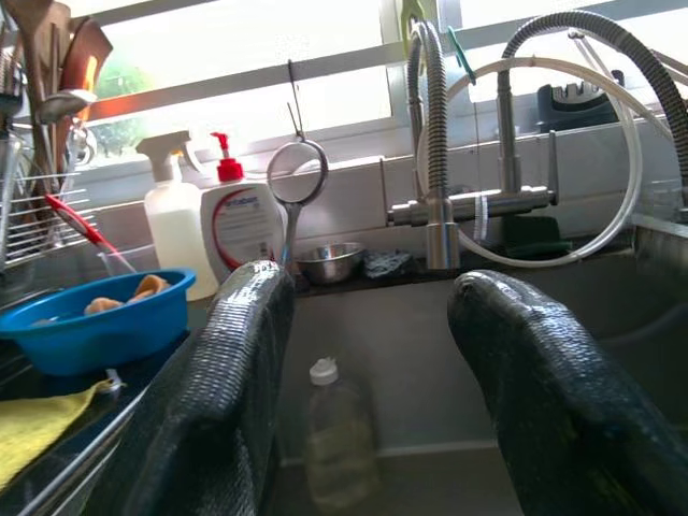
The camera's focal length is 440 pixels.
The spot at pixel (60, 67) appears at a camera distance of 492 mm.
Seen from the camera, the spot at pixel (396, 459) lies at a depth of 541 mm.
The depth gap between the spot at pixel (433, 81) and the farther spot at pixel (522, 66) is 129 mm.
Comparing how far the spot at pixel (366, 117) and the spot at pixel (656, 246) are from the camera, the farther is the spot at pixel (366, 117).
